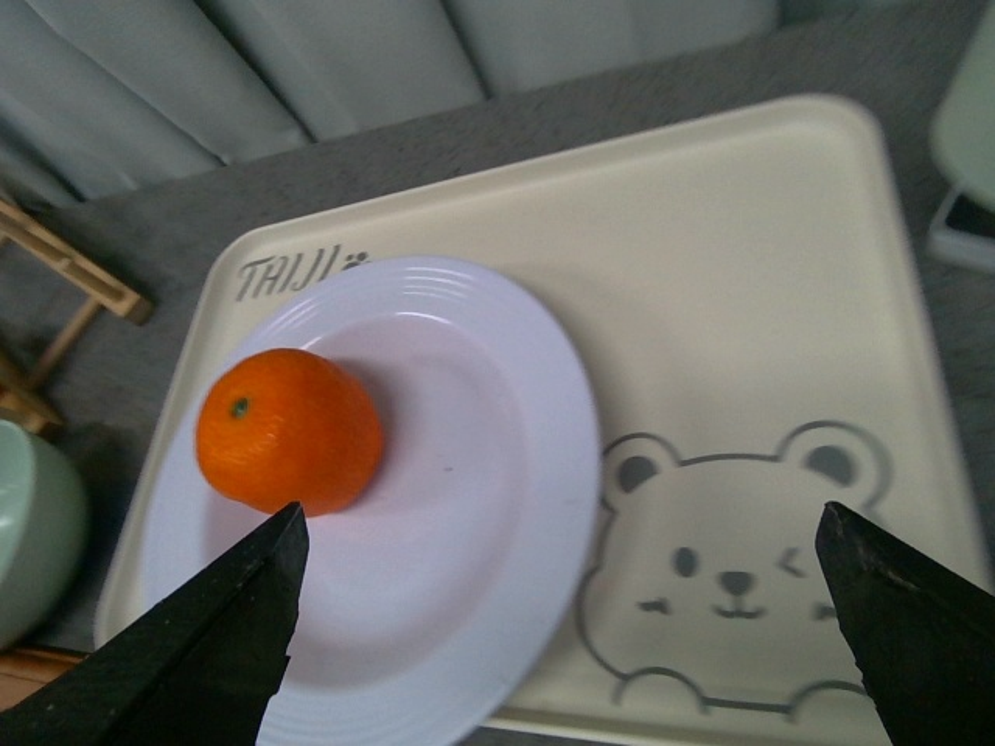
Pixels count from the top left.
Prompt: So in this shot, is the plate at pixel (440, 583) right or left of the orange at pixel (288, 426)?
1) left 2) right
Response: 2

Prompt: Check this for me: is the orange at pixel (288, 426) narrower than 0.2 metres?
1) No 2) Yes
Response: 2

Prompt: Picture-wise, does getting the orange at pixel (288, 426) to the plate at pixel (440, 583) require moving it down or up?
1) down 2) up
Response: 1

